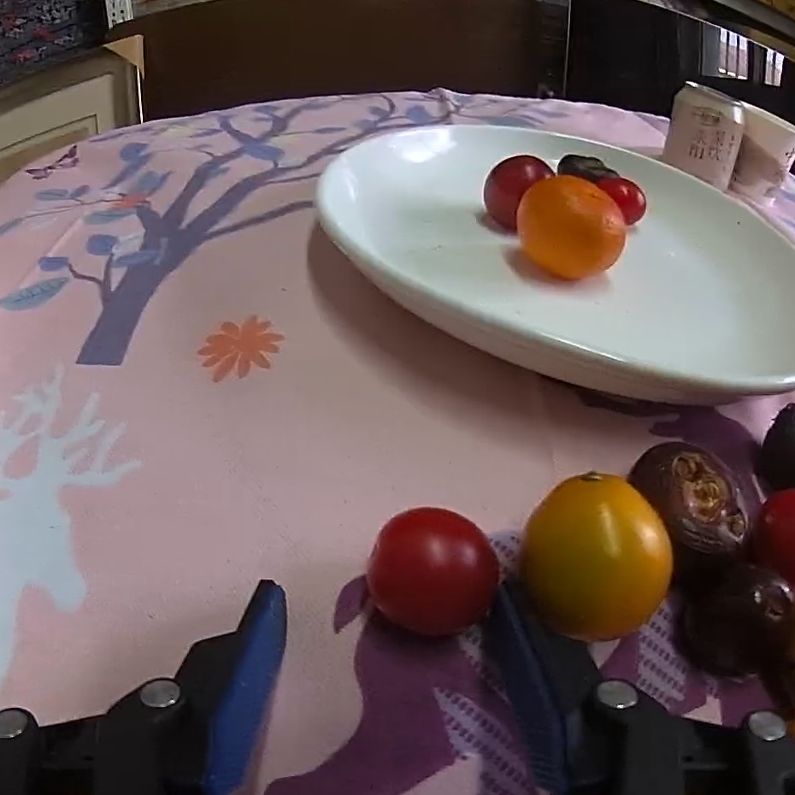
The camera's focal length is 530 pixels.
Operator: Drawing a vertical divider line midway between the red tomato at x=433, y=571 and the yellow-orange fruit at x=597, y=556, which side of it is the yellow-orange fruit at x=597, y=556 on, right or left?
Robot: right
Operator: If the camera were centred on the red tomato at x=433, y=571 and should pan to centre the yellow-orange fruit at x=597, y=556, which pan direction would be an error, right or left?
Robot: left
